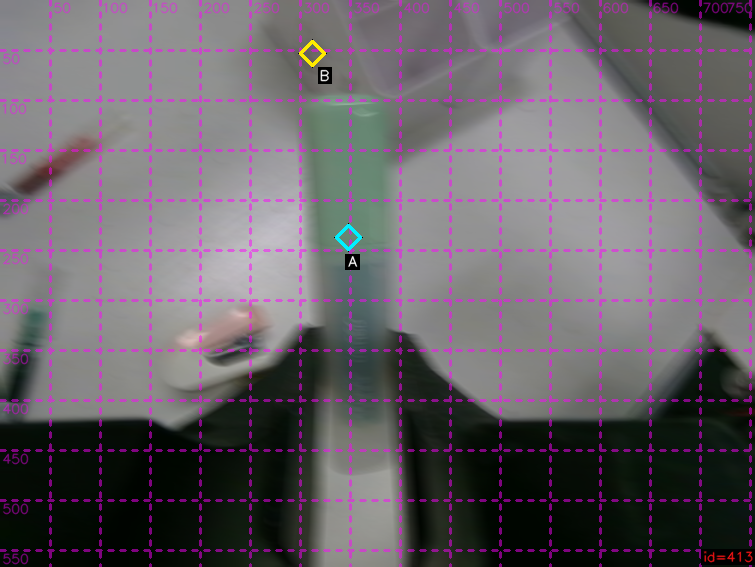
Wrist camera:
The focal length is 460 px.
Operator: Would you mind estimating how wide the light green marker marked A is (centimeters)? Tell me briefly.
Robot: Close to 2.2 cm.
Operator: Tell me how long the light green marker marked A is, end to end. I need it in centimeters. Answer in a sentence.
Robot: It comes to about 11.2 cm.
